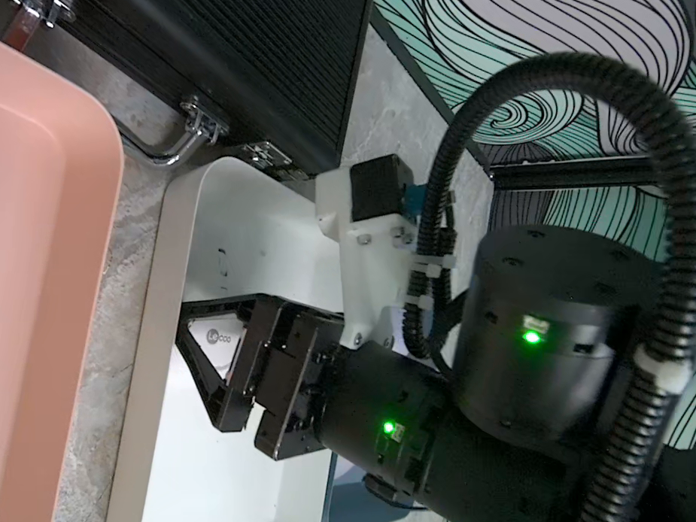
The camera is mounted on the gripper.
Prompt: I need to know if the spot at pixel x=677, y=55 is closer than 30 cm to the camera.
Response: No.

Prompt: what depth is the spot at pixel x=44, y=329 at
Response: 23.0 cm.

Prompt: Of the spot at pixel x=592, y=277 and the spot at pixel x=472, y=181, is the latter farther from the camera?
Response: Yes.

Prompt: Can you tell how far the spot at pixel x=253, y=502 is from the camera?
Response: 38.6 cm.

